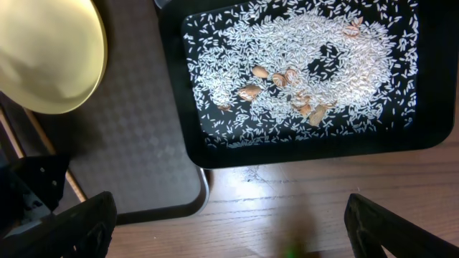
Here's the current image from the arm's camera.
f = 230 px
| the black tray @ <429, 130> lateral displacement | right: 21.8 centimetres |
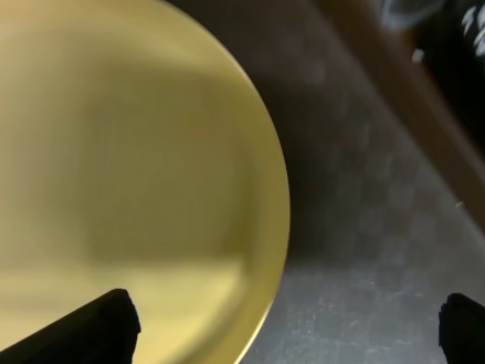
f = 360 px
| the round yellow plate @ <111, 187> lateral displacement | left: 7.8 centimetres |
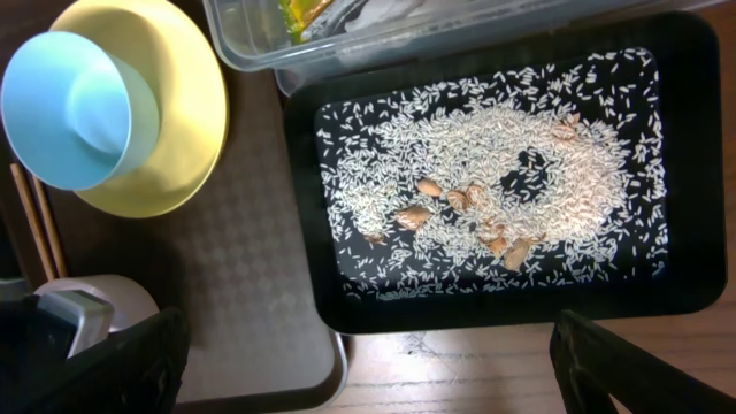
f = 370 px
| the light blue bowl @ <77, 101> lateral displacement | left: 25.9 centimetres |
